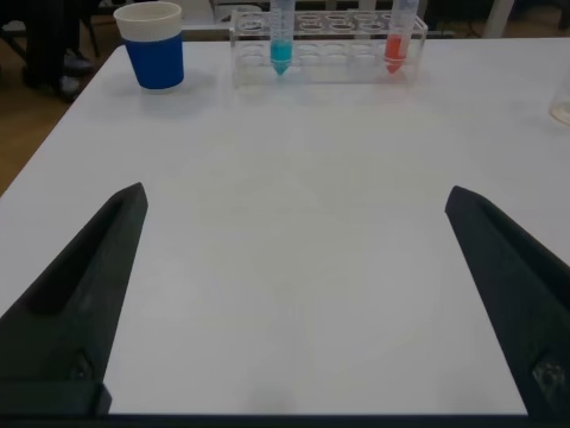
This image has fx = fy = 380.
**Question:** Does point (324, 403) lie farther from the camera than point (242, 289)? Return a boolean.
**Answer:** false

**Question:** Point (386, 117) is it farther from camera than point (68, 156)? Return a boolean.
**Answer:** true

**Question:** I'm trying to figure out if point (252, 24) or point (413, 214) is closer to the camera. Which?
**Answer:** It looks like point (413, 214) is nearer.

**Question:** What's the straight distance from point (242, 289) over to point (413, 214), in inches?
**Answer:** About 6.2 inches.

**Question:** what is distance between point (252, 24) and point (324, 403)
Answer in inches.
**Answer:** My estimate is 17.9 inches.

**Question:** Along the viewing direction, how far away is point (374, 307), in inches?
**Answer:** About 10.3 inches.

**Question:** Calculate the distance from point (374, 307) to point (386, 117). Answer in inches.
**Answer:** It comes to 10.2 inches.

